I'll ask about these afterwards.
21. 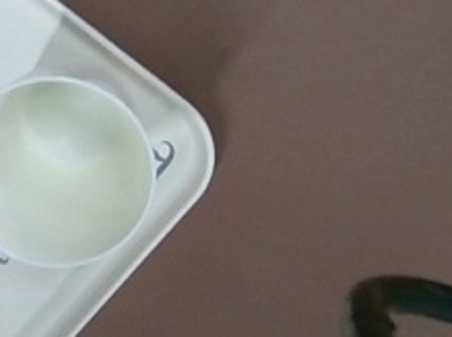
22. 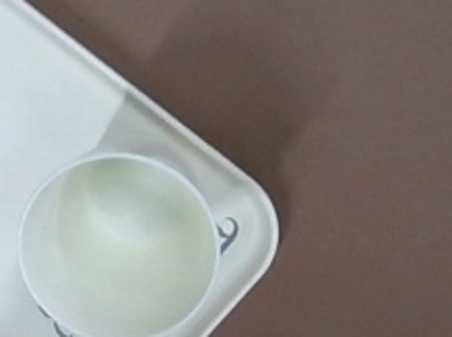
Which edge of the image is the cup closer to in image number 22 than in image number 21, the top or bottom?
bottom

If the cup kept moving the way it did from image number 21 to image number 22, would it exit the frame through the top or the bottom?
the bottom

